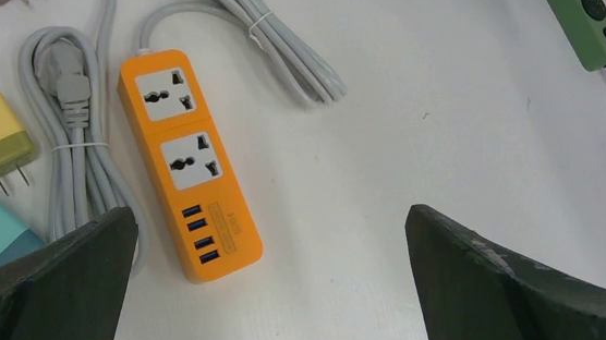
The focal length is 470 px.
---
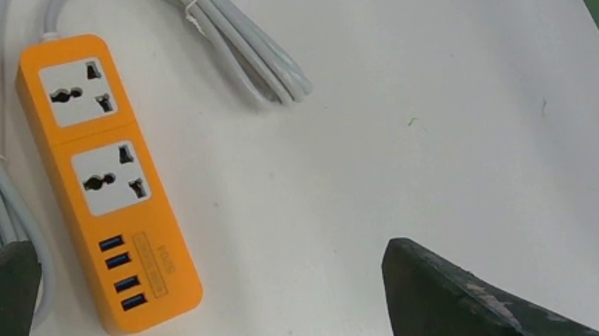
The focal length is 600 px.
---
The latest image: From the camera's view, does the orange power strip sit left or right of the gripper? Left
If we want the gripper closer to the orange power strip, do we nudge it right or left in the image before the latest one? Left
